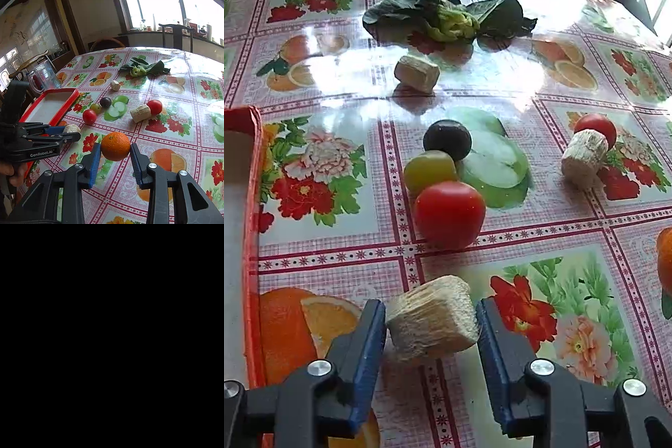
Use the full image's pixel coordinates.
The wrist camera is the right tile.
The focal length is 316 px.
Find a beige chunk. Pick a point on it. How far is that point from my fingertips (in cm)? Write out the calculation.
Where the fingertips would meet: pixel (428, 309), depth ≈ 13.1 cm
Beige chunk: pixel (432, 327), depth ≈ 10.2 cm
Ahead = object depth - fingertip depth = 10.2 - 13.1 = -2.9 cm
Right of the fingertips ≈ 0.1 cm
Down from the fingertips ≈ -0.1 cm
Total distance = √(ahead² + right² + down²) = √((-2.9)² + 0.1² + (-0.1)²) = 2.9 cm
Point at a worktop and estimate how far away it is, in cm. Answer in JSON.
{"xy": [546, 230], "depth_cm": 16.8}
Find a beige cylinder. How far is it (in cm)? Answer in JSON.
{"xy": [584, 164], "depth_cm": 17.1}
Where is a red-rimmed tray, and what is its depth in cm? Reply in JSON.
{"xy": [253, 220], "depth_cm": 12.4}
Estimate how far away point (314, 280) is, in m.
0.139
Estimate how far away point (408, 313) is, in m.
0.106
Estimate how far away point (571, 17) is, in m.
0.316
